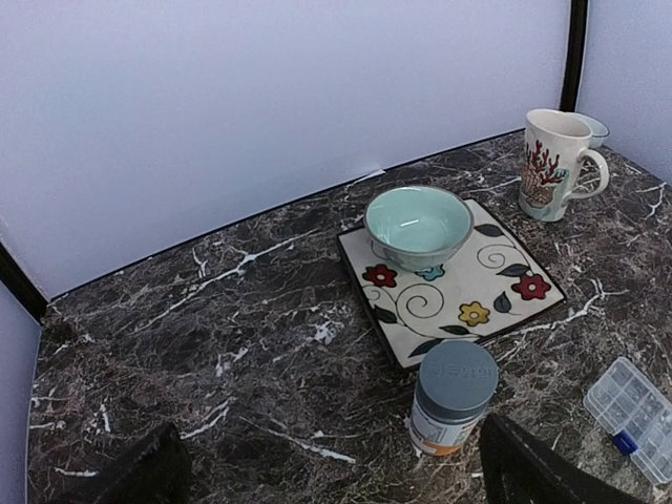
Suppose two copies of the white mug slid sideways at the same speed in opposite directions. Which way, left or right, is the one that exits the photo first going?
(A) left
(B) right
=> B
From the point of view of a person staring straight into this camera, is the bottle @ [458, 375] toward their right or left?
(A) left
(B) right
=> A
Would a stick that only spans the distance from the camera to the white mug be long enough to touch the bottle @ [458, 375] from the camera?
(A) no
(B) yes
=> B
If the only one of the white mug and the bottle @ [458, 375] left unmoved is the one nearest the lens, is the white mug left unmoved?
(A) no
(B) yes
=> A
Is the white mug lost if only the left half of the frame is kept?
(A) yes
(B) no
=> A
